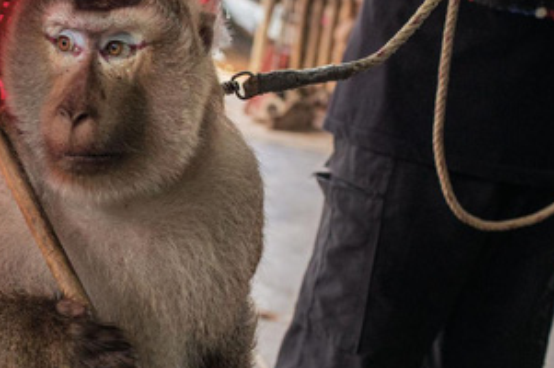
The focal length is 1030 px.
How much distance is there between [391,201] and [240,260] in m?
0.49

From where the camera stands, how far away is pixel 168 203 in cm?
149

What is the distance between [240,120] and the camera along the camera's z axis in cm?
1010

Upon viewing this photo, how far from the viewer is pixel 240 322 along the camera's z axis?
5.22 ft

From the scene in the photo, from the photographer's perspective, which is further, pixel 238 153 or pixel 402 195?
pixel 402 195

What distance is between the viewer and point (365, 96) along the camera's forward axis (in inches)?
77.6

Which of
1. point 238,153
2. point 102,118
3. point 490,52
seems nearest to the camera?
point 102,118

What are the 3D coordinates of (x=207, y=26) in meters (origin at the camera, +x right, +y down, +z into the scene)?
(-0.10, -0.23, 1.50)

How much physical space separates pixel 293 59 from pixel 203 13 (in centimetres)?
969

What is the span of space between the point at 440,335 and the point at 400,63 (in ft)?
1.92

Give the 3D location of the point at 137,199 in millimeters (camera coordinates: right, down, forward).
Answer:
(-199, 22, 1456)

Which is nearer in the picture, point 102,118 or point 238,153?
point 102,118

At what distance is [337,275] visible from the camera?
1.99 meters

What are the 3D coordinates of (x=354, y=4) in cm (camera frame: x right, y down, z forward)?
(77, -181, 1057)

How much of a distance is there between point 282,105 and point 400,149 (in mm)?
7667

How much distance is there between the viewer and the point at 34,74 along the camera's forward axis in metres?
1.39

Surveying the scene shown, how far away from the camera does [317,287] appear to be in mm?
2042

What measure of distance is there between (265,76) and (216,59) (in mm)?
144

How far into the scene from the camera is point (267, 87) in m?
1.44

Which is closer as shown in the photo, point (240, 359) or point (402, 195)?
point (240, 359)

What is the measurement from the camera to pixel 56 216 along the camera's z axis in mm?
1429

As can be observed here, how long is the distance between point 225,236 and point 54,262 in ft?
1.05

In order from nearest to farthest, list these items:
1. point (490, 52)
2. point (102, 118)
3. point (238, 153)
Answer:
point (102, 118), point (238, 153), point (490, 52)
